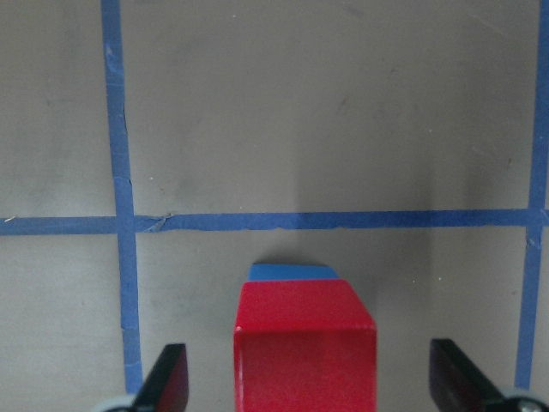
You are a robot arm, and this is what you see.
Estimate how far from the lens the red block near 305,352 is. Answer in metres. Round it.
0.14
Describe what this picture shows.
A red block sits in front of a partly hidden blue object on a grey surface marked with blue tape lines, with dark gripper fingers at the bottom edge.
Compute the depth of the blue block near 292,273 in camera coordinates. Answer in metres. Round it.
0.21
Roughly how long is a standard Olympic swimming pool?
50 metres
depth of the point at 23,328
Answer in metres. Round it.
0.23
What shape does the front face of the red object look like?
It looks roughly square.
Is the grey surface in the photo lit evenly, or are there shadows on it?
There are soft shadows on it.
